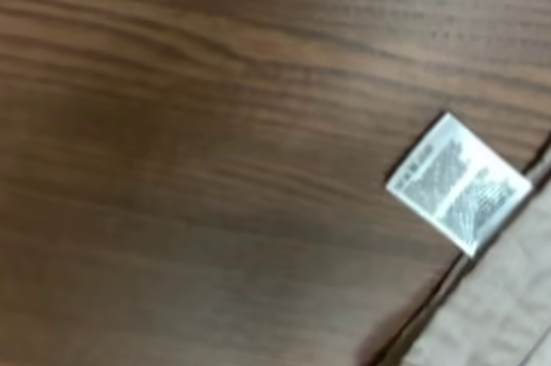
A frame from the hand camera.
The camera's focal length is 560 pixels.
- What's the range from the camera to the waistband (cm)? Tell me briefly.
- The depth is 23.5 centimeters.
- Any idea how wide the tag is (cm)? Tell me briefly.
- Maybe 4.8 centimeters.
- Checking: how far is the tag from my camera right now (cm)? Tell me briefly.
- 21.6 centimeters from the camera.
